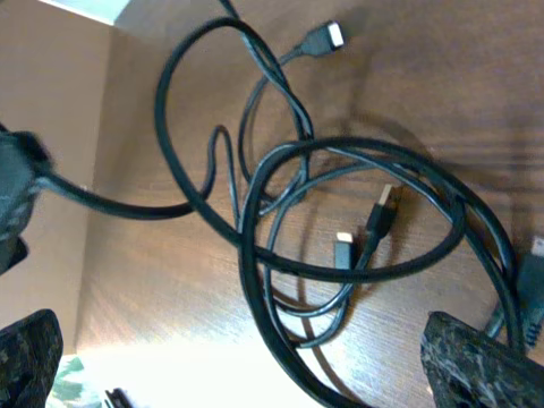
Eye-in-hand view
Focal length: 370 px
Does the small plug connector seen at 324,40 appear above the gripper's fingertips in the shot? yes
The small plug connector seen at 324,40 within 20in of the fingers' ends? yes
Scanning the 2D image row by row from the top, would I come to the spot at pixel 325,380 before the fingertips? no
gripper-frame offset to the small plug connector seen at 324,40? 2.3in right, then 2.7in up, then 8.8in forward
